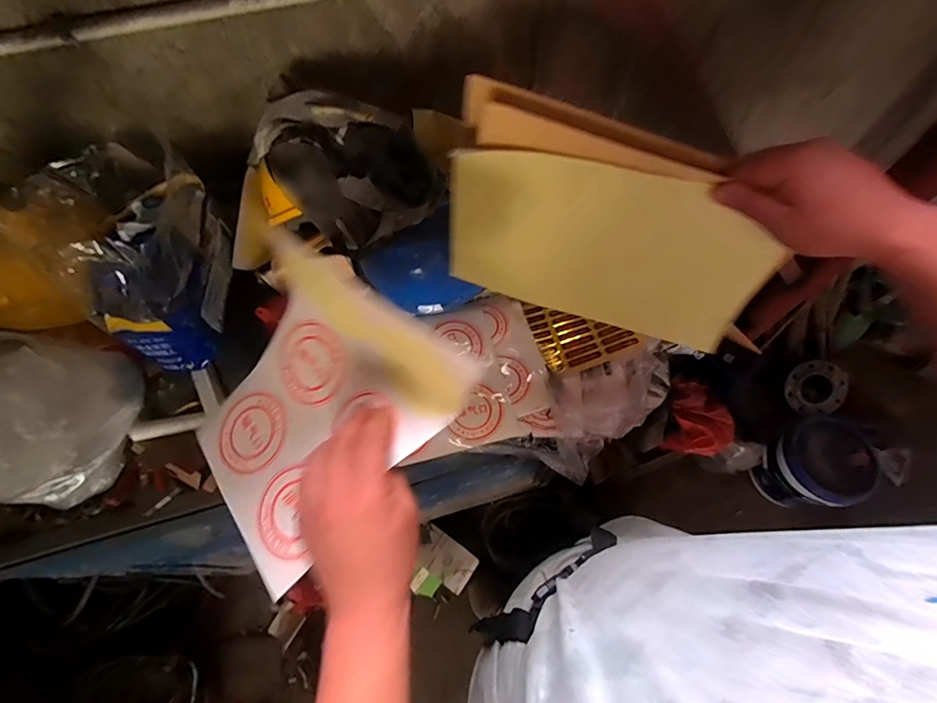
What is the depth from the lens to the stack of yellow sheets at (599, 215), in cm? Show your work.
Edges: (453, 153), (785, 264)
Real size parallel to the image plane: about 39.7 cm
Size in pixels = sqrt((785 - 453)^2 + (264 - 153)^2) = 350 px
Focal length: about 440 px
Depth = focal length * real size / size in pixels = 440 * 39.7 / 350 = 49.9 cm
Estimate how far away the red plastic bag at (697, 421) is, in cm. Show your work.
Edges: (696, 381), (683, 454)
Real size parallel to the image plane: about 23.6 cm
Size in pixels = sqrt((696 - 683)^2 + (454 - 381)^2) = 74 px
Depth = focal length * real size / size in pixels = 440 * 23.6 / 74 = 140.3 cm
